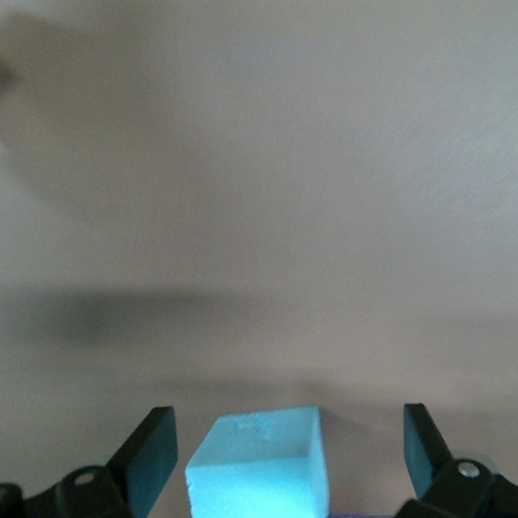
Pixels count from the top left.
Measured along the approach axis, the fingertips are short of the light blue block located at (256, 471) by 0.03 m.
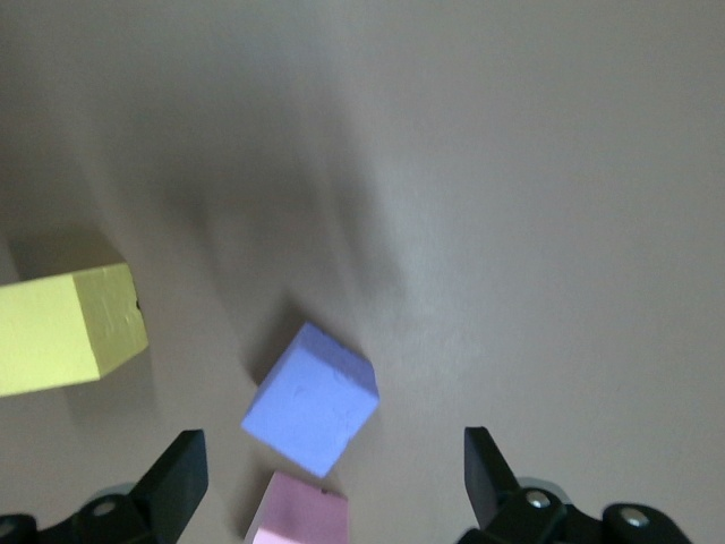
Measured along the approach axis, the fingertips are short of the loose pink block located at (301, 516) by 0.10 m.
